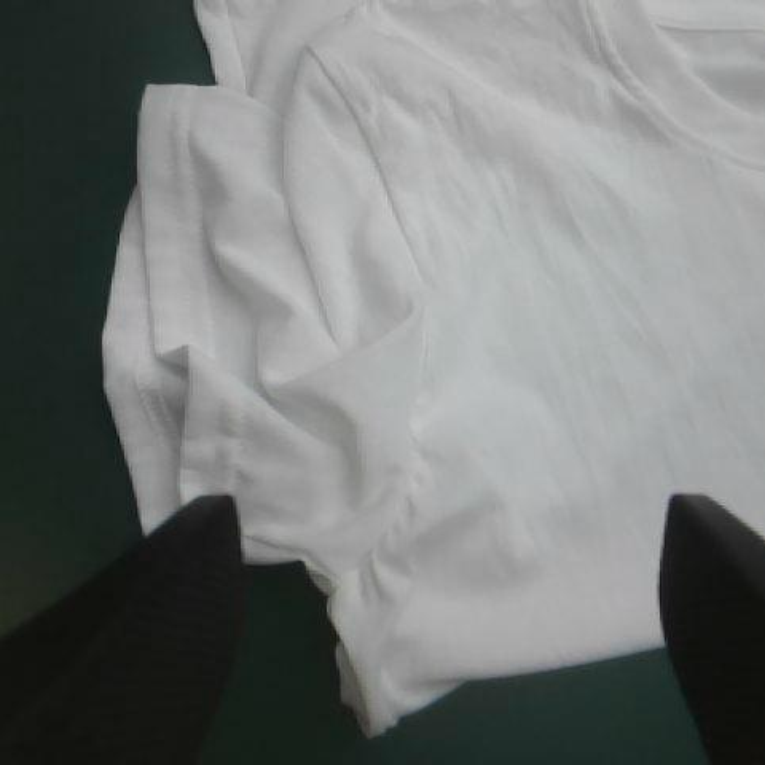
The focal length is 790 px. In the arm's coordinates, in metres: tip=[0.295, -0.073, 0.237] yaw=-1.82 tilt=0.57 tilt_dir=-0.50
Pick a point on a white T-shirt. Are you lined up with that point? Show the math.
White T-shirt: pixel (547, 266)
Spot straight below the gripper: (390, 520)
Offset right in the image ≈ 0.061 m
Offset up in the image ≈ 0.091 m
Image right, in the arm's axes = (cos(yaw), sin(yaw)) = (cos(-1.82), sin(-1.82)) = (-0.247, -0.969)
Image up, in the arm's axes = (-sin(yaw), cos(yaw)) = (0.969, -0.247)
Move = offset right × image right + offset up × image up = 0.061 × (-0.247, -0.969) + 0.091 × (0.969, -0.247) = (0.073, -0.082) m
Goal = tip + move = (0.295, -0.073) + (0.073, -0.082) = (0.368, -0.155) m
Distance to move = √(0.073² + (-0.082)²) = 0.110 m
Lined up (within 0.02 m)? 0.110 ≥ 0.02, so no
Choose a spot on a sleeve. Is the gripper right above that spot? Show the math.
Sleeve: pixel (271, 370)
Spot straight below the gripper: (390, 520)
Offset right in the image ≈ -0.039 m
Offset up in the image ≈ 0.051 m
Image right, in the arm's axes = (cos(yaw), sin(yaw)) = (cos(-1.82), sin(-1.82)) = (-0.247, -0.969)
Image up, in the arm's axes = (-sin(yaw), cos(yaw)) = (0.969, -0.247)
Move = offset right × image right + offset up × image up = -0.039 × (-0.247, -0.969) + 0.051 × (0.969, -0.247) = (0.059, 0.025) m
Goal = tip + move = (0.295, -0.073) + (0.059, 0.025) = (0.354, -0.048) m
Distance to move = √(0.059² + 0.025²) = 0.064 m
Lined up (within 0.02 m)? 0.064 ≥ 0.02, so no
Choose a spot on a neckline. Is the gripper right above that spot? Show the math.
Neckline: pixel (764, 142)
Spot straight below the gripper: (390, 520)
Offset right in the image ≈ 0.154 m
Offset up in the image ≈ 0.144 m
Image right, in the arm's axes = (cos(yaw), sin(yaw)) = (cos(-1.82), sin(-1.82)) = (-0.247, -0.969)
Image up, in the arm's axes = (-sin(yaw), cos(yaw)) = (0.969, -0.247)
Move = offset right × image right + offset up × image up = 0.154 × (-0.247, -0.969) + 0.144 × (0.969, -0.247) = (0.101, -0.185) m
Goal = tip + move = (0.295, -0.073) + (0.101, -0.185) = (0.396, -0.258) m
Distance to move = √(0.101² + (-0.185)²) = 0.211 m
Lined up (within 0.02 m)? 0.211 ≥ 0.02, so no
